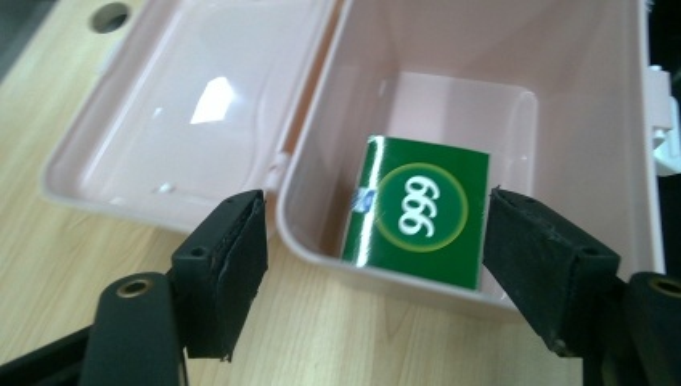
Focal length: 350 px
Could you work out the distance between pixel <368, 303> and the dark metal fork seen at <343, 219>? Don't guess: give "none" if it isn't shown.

none

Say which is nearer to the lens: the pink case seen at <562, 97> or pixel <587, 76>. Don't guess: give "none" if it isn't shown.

Pixel <587, 76> is the nearer one.

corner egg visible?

no

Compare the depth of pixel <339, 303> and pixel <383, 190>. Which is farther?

pixel <339, 303>

